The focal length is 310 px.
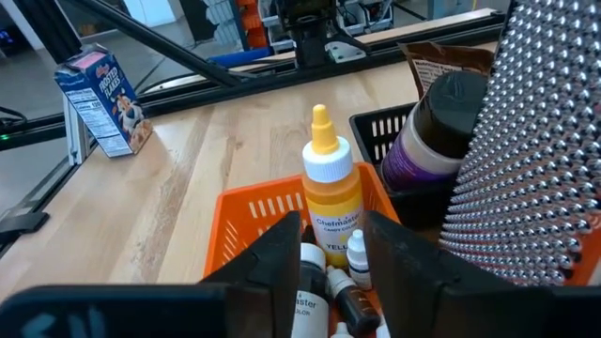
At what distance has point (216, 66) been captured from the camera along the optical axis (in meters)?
0.494

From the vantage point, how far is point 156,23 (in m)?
4.100

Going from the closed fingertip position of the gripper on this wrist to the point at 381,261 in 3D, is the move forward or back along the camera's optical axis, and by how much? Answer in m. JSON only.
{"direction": "back", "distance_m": 0.022}

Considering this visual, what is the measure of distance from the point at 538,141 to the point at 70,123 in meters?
0.543

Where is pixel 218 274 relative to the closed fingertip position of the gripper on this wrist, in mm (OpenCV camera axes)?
(-28, 3, -47)

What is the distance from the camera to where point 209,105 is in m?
0.505

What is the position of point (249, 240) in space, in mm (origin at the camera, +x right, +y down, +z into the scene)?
(-40, 53, 233)

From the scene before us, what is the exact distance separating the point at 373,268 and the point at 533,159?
0.062 metres

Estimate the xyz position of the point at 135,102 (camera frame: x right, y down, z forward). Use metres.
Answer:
(-0.237, -0.099, 0.432)

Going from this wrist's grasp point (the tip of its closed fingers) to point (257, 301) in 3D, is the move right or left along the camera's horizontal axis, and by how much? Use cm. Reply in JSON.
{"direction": "left", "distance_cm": 1.8}

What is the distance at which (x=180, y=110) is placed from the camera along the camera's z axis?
510 mm

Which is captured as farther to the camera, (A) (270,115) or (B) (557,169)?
(A) (270,115)

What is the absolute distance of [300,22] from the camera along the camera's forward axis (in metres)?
0.453

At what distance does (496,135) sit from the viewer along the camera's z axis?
111 millimetres

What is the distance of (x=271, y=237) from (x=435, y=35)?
0.554 m

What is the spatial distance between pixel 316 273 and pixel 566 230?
0.420 ft

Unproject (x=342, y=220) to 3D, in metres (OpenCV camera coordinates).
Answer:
(0.024, 0.029, 0.181)

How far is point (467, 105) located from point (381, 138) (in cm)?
12.6

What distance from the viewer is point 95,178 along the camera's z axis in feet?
1.276

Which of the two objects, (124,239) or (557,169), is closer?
(557,169)

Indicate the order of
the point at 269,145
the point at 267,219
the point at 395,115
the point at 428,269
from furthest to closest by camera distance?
the point at 269,145, the point at 395,115, the point at 267,219, the point at 428,269

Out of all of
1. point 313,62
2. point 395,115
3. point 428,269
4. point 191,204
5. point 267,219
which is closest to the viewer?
point 428,269

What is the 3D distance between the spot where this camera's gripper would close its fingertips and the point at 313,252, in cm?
9.6

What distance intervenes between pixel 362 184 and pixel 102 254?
9.63 inches

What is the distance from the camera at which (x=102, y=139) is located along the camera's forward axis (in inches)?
15.64

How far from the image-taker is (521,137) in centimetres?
9.9

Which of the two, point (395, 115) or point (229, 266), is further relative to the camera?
point (395, 115)
